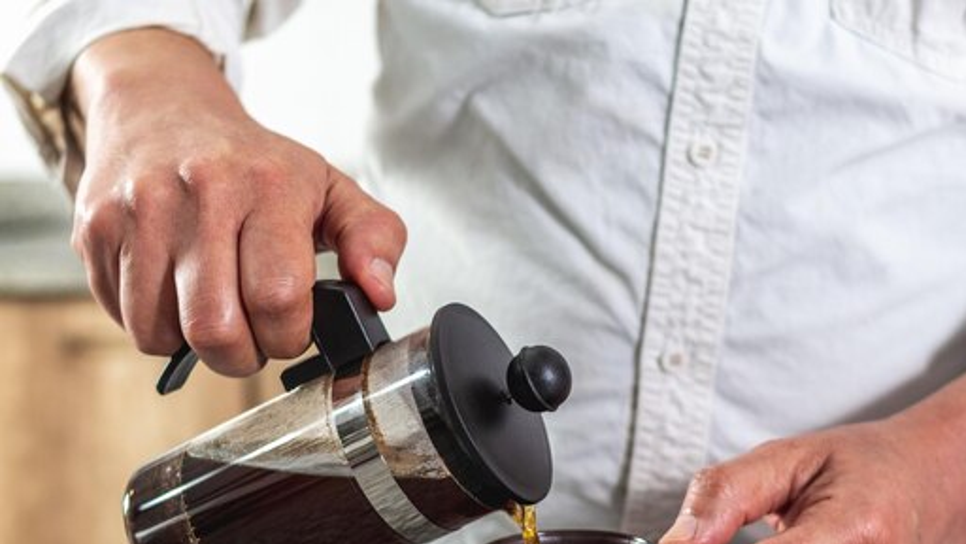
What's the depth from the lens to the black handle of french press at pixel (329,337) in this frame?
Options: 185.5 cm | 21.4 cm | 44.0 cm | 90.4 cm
90.4 cm
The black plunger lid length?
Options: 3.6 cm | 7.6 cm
7.6 cm
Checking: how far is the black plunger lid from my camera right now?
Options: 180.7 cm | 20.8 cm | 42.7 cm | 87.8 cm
87.8 cm
